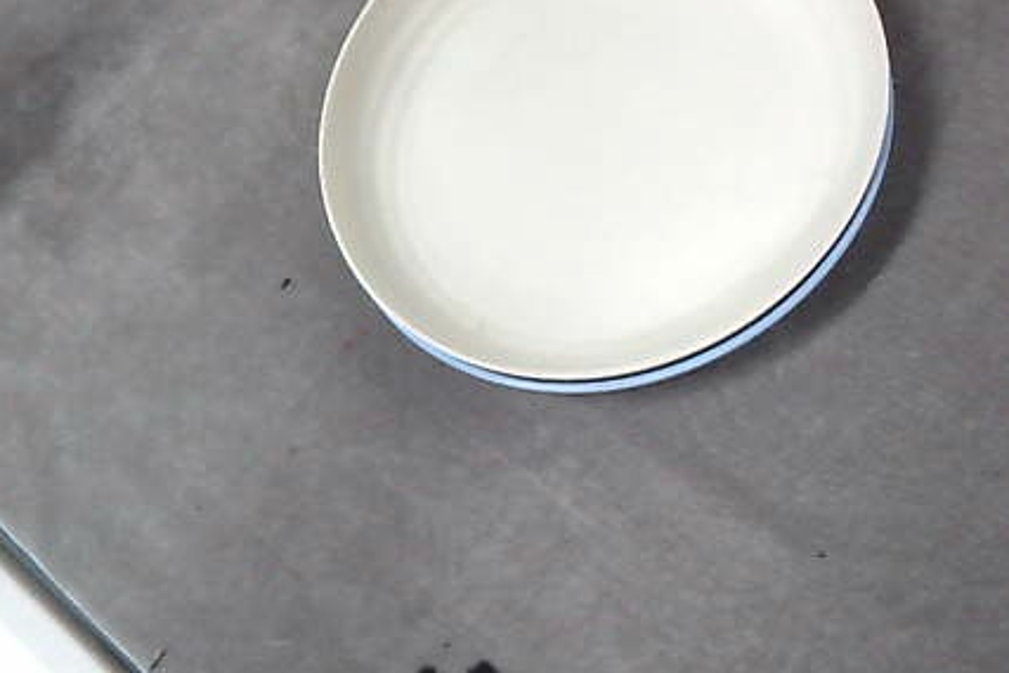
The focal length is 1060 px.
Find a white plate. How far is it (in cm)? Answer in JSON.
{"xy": [608, 105], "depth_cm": 40.8}
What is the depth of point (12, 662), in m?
0.415
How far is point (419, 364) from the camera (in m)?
0.407
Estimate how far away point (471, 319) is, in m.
0.390
